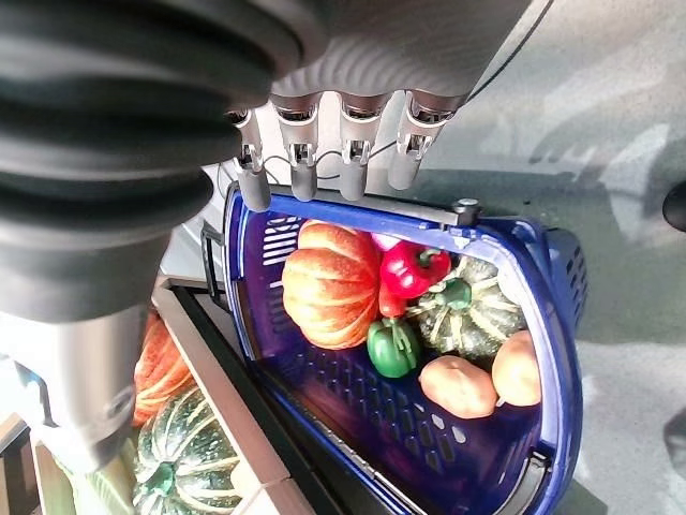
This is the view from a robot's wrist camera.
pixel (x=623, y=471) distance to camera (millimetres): 529
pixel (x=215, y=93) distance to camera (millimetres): 53
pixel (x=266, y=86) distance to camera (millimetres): 62
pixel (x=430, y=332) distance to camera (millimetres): 490
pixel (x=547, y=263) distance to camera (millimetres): 224
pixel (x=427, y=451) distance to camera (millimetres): 394
